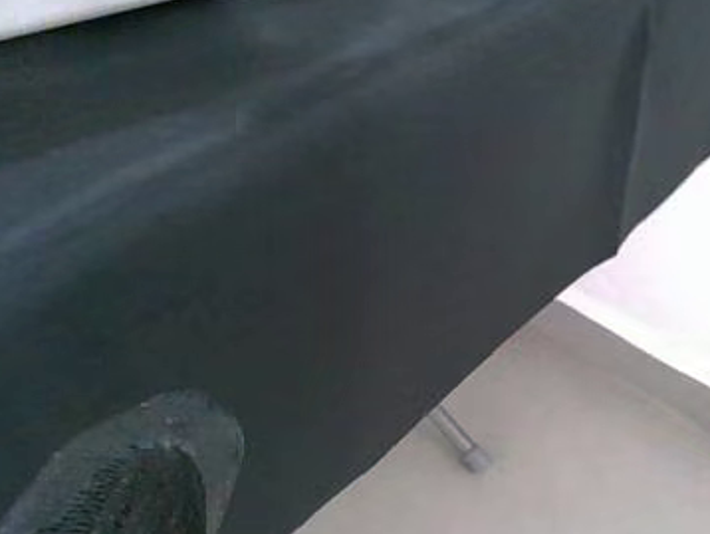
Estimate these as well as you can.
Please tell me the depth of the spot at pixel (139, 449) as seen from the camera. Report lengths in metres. The depth is 0.080 m.
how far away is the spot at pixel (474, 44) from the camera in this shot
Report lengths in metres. The camera is 0.233 m from the spot at pixel (474, 44).
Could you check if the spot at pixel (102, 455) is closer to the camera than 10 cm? Yes.
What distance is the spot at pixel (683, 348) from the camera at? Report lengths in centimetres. It's 92.3 cm away.
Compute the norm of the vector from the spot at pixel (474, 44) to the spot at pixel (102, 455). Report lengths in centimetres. Approximately 18.4 cm.
